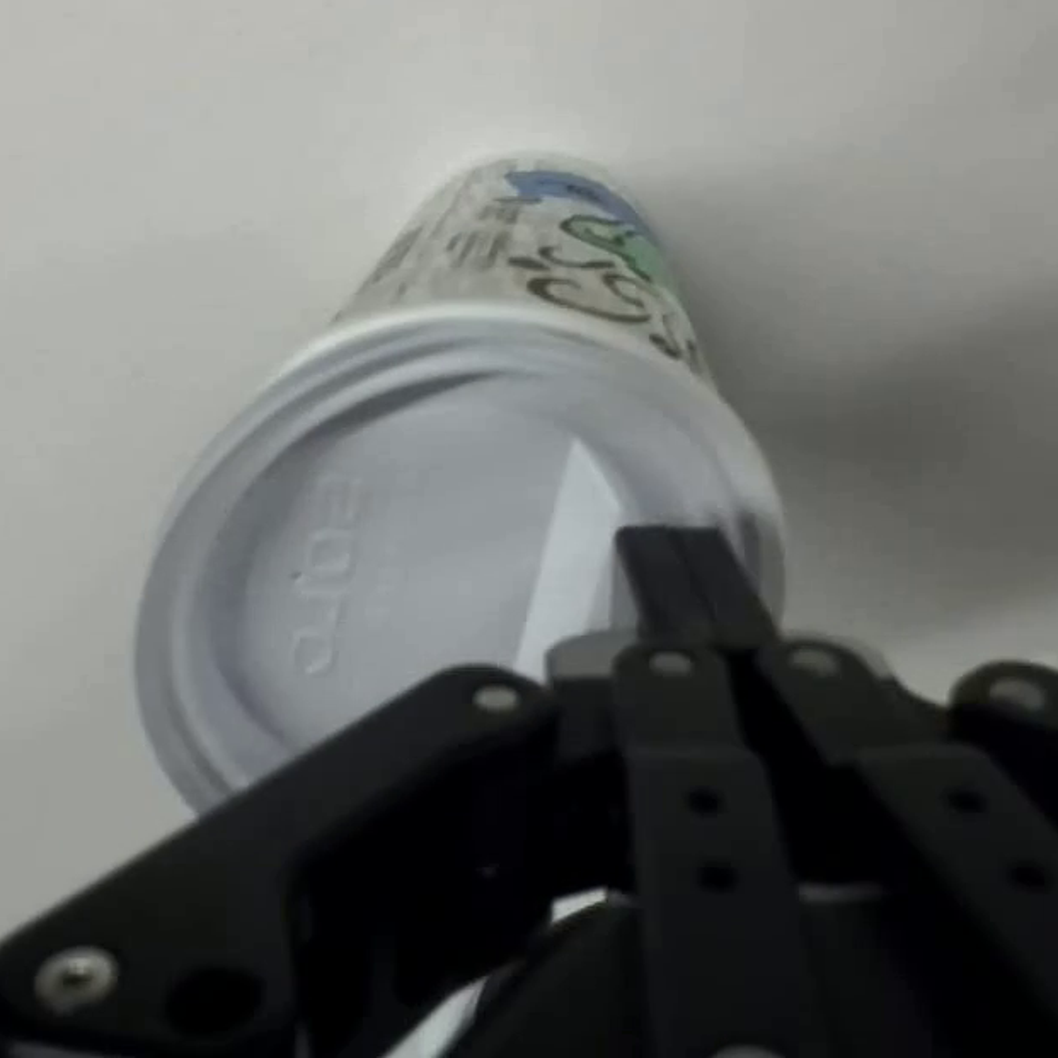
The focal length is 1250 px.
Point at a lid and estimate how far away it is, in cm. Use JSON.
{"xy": [402, 501], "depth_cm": 17.9}
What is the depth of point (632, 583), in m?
0.15
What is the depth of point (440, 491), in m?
0.18
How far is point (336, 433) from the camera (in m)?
0.17
